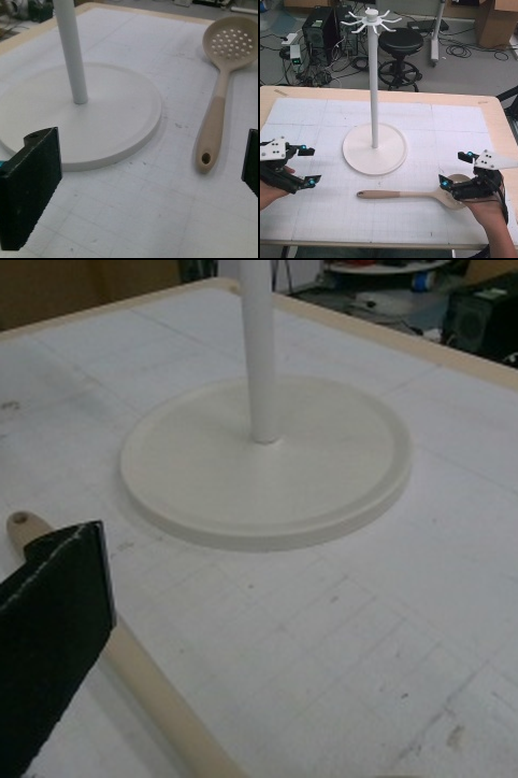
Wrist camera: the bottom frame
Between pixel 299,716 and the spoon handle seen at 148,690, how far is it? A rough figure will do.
About 3 in.
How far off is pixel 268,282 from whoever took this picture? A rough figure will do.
About 11 in.
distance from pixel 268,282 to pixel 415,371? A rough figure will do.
About 9 in.
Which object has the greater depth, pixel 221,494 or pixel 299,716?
Pixel 221,494.
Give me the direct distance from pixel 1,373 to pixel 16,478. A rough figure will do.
About 8 in.
